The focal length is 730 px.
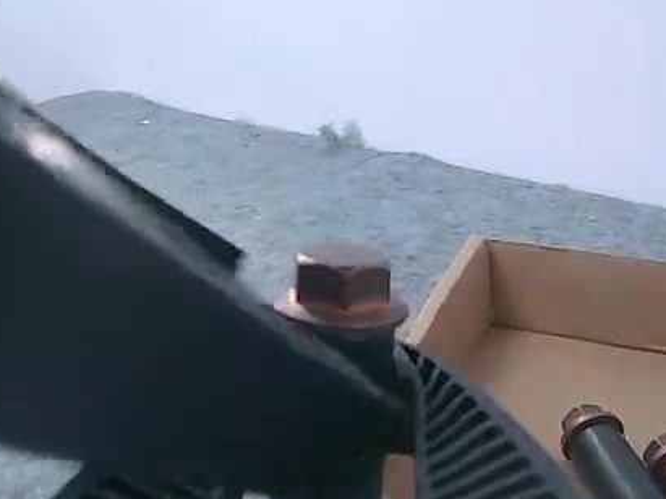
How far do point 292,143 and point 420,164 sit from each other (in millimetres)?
113

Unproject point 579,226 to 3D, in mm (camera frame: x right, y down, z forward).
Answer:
(144, -14, 419)

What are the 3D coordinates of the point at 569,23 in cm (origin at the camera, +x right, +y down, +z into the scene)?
(14.7, -14.0, 43.9)

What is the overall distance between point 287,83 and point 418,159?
0.136 meters

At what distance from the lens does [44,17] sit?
760 mm

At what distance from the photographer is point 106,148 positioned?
0.581m

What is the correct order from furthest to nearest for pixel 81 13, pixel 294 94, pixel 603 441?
pixel 81 13 > pixel 294 94 > pixel 603 441

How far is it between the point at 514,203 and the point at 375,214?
3.56 inches

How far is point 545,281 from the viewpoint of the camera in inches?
11.78

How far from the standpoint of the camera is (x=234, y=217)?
44.0 centimetres

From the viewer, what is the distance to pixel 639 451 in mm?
243

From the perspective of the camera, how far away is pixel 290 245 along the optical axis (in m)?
0.403

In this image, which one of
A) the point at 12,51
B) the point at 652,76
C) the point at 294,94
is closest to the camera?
the point at 652,76

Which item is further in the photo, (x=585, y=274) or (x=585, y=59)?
(x=585, y=59)

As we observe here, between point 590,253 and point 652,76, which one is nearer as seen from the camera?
point 590,253

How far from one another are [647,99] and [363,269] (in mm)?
379

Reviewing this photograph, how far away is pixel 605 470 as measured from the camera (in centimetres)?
21.6

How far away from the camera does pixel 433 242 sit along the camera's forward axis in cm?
40.1

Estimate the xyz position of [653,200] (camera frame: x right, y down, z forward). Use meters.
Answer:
(0.202, -0.031, 0.448)

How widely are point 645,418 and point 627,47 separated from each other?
0.832 ft

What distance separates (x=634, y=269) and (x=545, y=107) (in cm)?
21.2

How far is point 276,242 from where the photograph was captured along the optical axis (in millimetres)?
405
